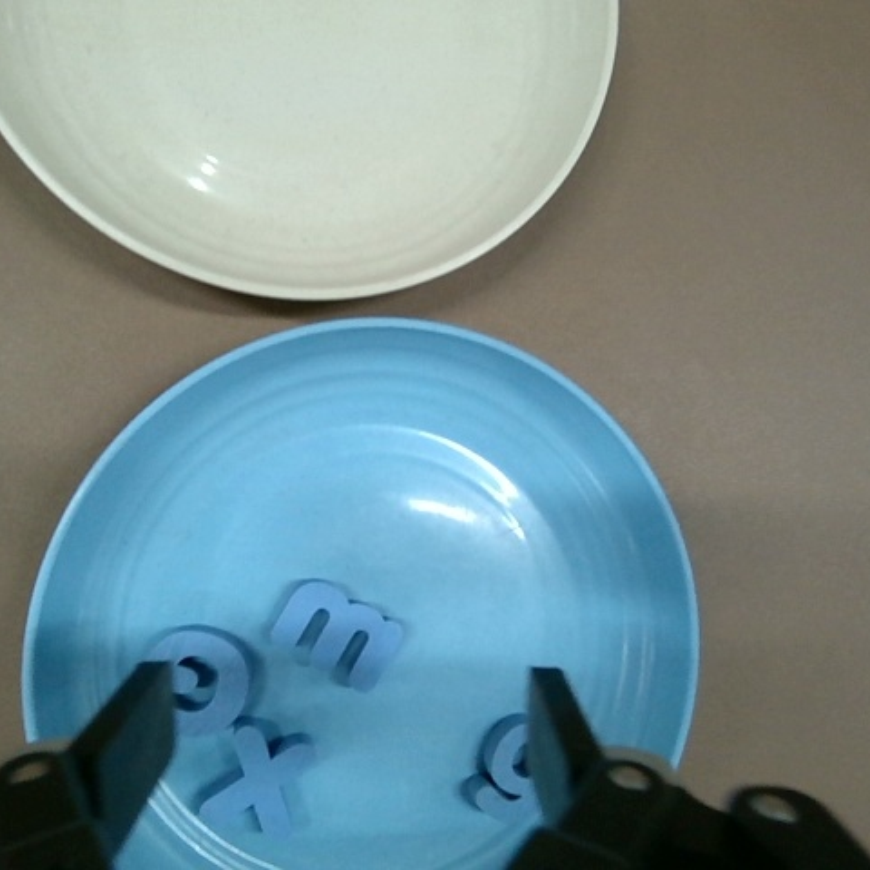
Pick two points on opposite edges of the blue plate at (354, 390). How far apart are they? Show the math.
True size: about 19.2 cm
Edge pixels: (33, 594), (695, 594)
Apparent size = 695 - 33 = 662 px
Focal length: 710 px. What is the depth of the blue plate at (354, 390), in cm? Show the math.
Depth = focal length * true size / apparent size = 710 * 19.2 / 662 = 20.6 cm
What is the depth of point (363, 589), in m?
0.223
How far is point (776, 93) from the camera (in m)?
0.261
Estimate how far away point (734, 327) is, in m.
0.255
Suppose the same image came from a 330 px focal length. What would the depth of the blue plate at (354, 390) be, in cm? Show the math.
Depth = focal length * true size / apparent size = 330 * 19.2 / 662 = 9.6 cm
